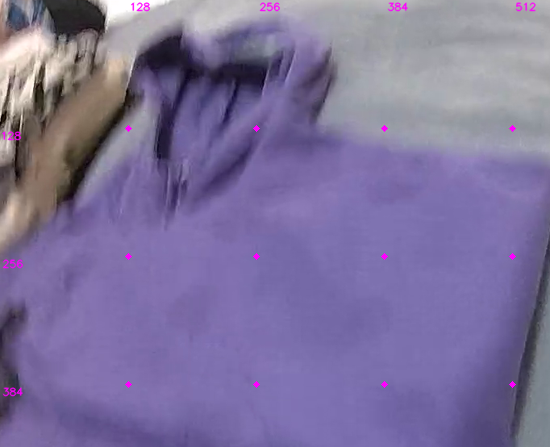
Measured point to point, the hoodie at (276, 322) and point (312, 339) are 25 millimeters apart.
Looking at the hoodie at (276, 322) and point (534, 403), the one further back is the hoodie at (276, 322).
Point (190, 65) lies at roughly 505 millimeters from the camera.
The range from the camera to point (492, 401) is 156 millimeters.
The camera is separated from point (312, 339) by 223 millimeters.
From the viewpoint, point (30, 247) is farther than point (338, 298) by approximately 238 millimeters.
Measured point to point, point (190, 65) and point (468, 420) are 454 millimeters apart.
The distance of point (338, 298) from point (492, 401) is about 95 millimeters.
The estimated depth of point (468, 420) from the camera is 156 millimeters.
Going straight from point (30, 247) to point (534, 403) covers 477 millimeters.
